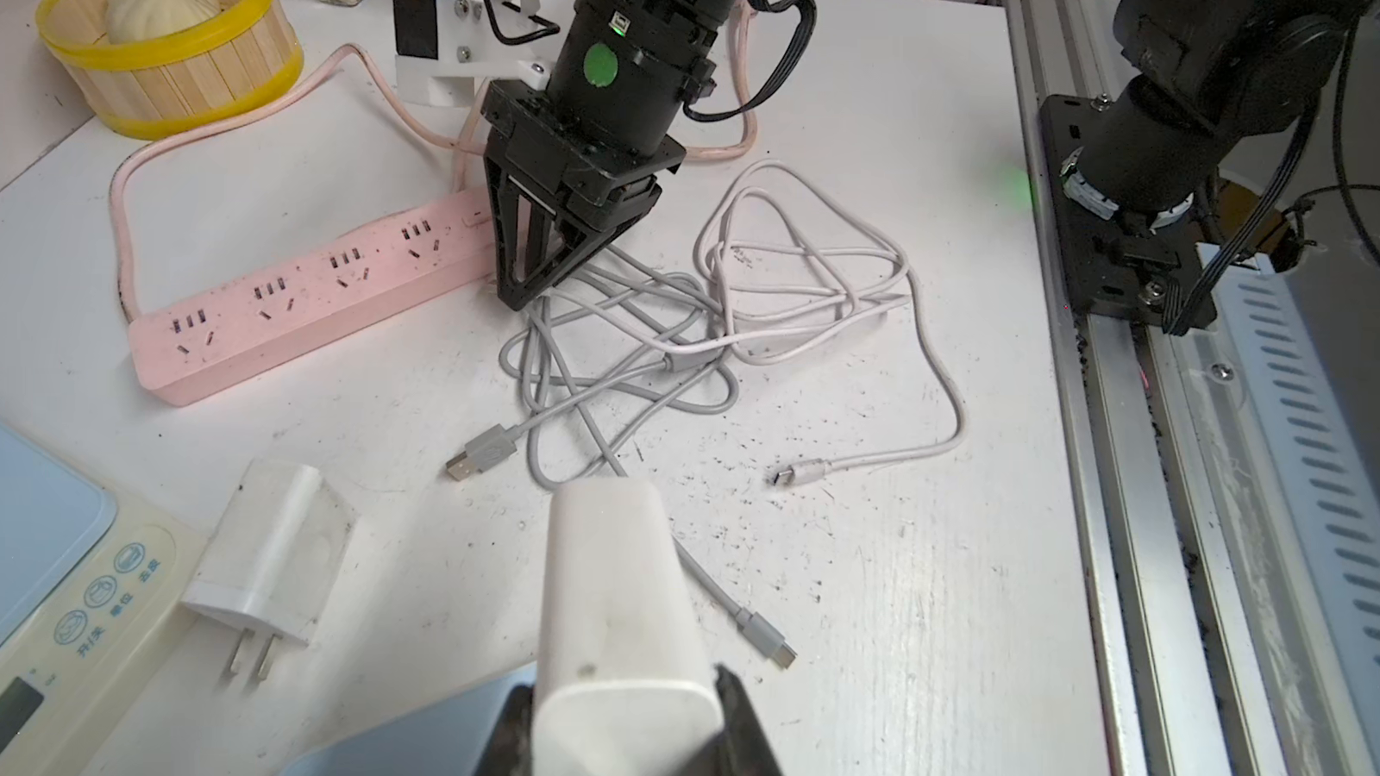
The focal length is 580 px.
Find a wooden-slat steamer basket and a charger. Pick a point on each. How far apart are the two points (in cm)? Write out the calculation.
Wooden-slat steamer basket: pixel (195, 77), depth: about 42.2 cm
Charger: pixel (270, 562), depth: about 21.9 cm
Gap in the image plane: about 32.0 cm
Depth gap = 42.2 - 21.9 = 20.3 cm
Total distance = sqrt(gap in the image plane^2 + depth gap^2) = sqrt(32.0^2 + 20.3^2) = 37.9 cm
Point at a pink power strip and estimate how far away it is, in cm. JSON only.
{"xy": [241, 328], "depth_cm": 31.0}
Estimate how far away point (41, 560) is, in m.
0.243
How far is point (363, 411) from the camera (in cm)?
31.4
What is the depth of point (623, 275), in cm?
36.1
